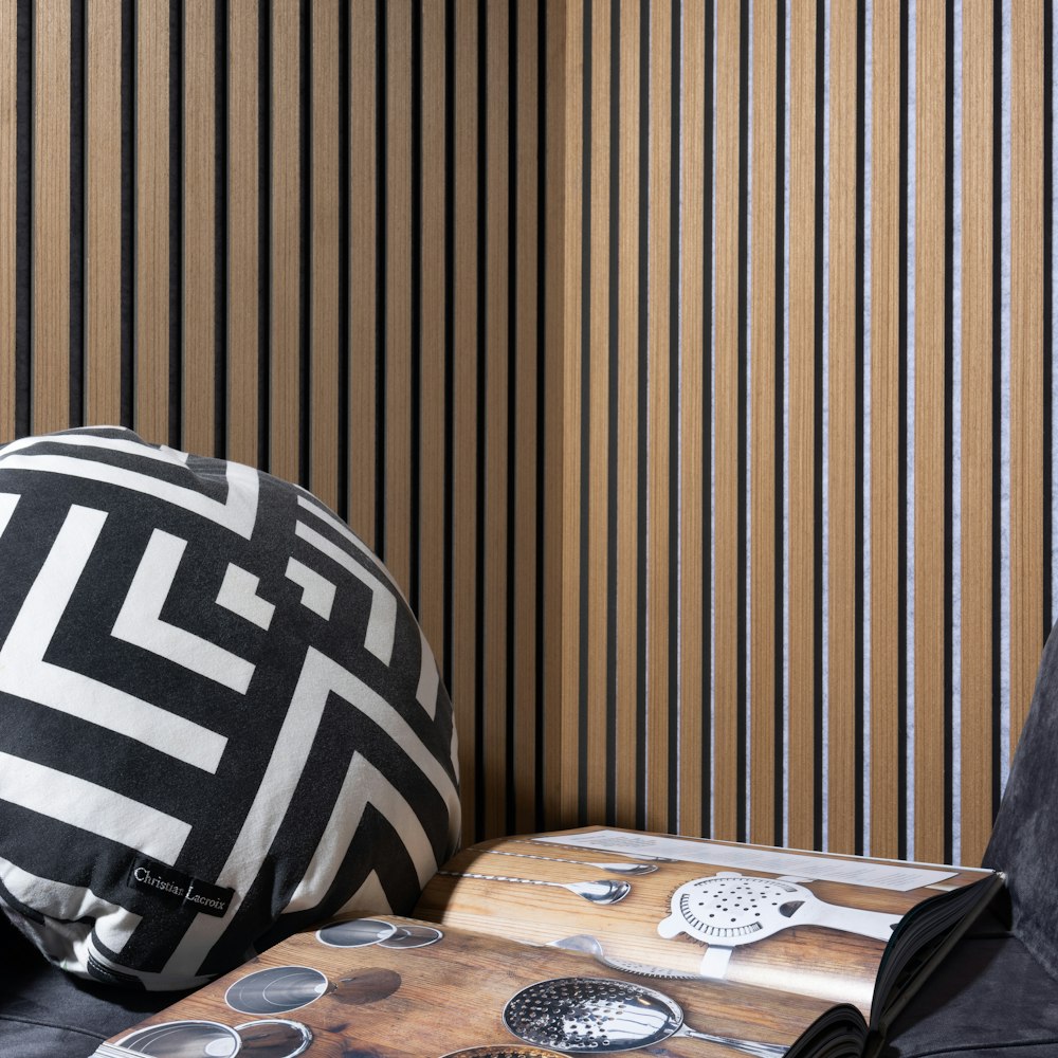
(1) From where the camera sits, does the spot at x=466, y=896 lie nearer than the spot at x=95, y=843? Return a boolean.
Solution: false
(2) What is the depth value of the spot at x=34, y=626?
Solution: 75.5 cm
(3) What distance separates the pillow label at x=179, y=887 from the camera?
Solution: 75.3 cm
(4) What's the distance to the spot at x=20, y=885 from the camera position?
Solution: 74.0 cm
